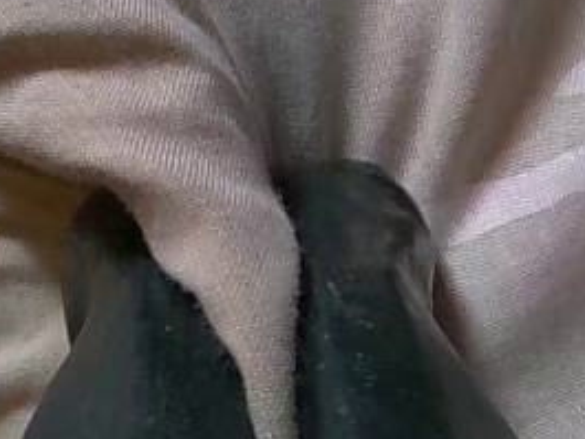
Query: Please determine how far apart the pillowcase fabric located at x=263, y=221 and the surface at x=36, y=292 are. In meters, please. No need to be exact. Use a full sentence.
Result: Between the pillowcase fabric located at x=263, y=221 and the surface at x=36, y=292, the distance is 0.06 m.
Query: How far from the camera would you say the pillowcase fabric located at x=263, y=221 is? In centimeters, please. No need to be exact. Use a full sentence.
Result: From the viewpoint of this photo, the pillowcase fabric located at x=263, y=221 is 7 cm away.
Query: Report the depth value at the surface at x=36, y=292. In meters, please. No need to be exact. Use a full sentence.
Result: The surface at x=36, y=292 has a depth from the camera of 0.11 m.
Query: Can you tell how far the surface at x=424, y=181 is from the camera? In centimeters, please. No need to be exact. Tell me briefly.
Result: The depth of the surface at x=424, y=181 is 10 cm.
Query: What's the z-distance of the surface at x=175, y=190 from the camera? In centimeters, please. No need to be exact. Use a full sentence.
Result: In this image, the depth of the surface at x=175, y=190 is roughly 7 cm.
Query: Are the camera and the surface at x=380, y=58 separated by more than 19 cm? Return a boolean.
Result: False
